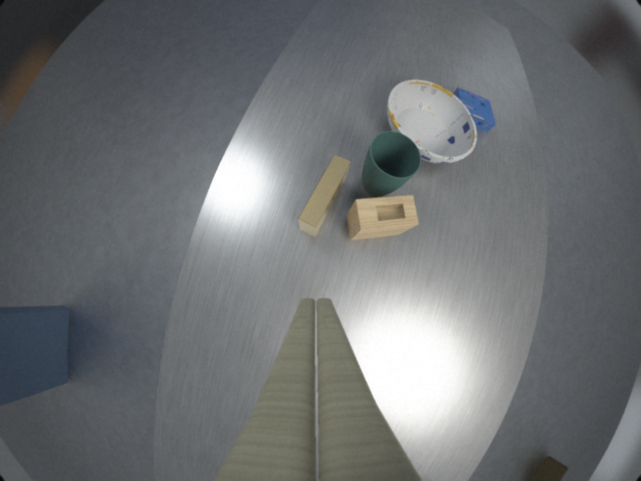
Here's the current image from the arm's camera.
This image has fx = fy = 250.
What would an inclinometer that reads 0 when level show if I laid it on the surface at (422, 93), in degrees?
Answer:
About 66°
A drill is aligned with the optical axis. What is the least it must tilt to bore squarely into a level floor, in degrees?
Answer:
About 9°
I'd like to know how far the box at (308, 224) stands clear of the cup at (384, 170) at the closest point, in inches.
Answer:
About 0.6 inches
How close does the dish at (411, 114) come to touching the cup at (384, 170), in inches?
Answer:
About 1.1 inches
